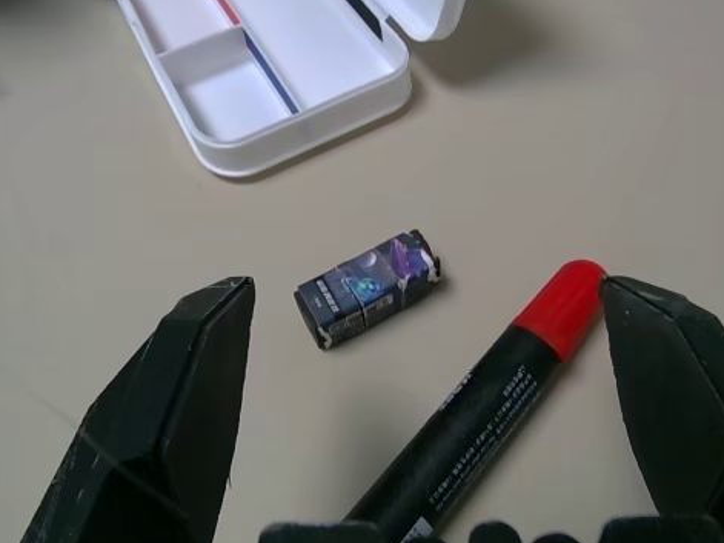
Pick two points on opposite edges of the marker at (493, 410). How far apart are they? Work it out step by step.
Real span ≈ 1.7 cm
Endpoints: (461, 382), (515, 428)
Span in pixels = √((515 - 461)² + (428 - 382)²) = 71 px
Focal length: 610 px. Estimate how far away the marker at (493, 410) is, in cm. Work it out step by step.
Depth = focal length × real span / span in pixels = 610 × 1.7 / 71 = 14.6 cm
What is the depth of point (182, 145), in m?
0.214
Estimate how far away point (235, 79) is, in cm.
22.9
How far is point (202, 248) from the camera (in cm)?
19.2
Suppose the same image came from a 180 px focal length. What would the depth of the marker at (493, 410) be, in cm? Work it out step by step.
Depth = focal length × real span / span in pixels = 180 × 1.7 / 71 = 4.3 cm
